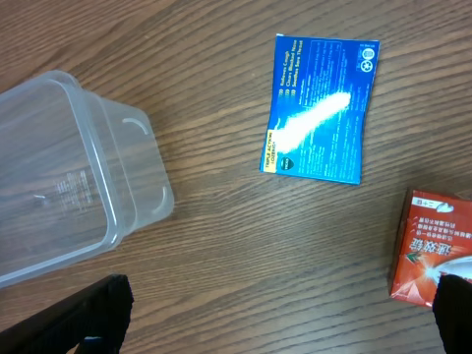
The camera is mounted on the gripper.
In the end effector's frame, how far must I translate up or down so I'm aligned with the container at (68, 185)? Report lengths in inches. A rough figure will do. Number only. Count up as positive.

-3

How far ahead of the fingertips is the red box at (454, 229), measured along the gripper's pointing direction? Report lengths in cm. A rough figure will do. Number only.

12

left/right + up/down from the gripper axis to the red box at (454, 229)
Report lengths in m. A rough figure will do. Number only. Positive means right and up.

(0.13, -0.06)

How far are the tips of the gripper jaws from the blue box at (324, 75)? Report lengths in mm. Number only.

194

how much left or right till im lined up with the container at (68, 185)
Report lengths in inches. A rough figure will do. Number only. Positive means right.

-9

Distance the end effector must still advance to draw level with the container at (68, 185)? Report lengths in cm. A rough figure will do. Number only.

23

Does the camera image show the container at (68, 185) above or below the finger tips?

above

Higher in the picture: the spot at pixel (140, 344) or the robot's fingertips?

the robot's fingertips

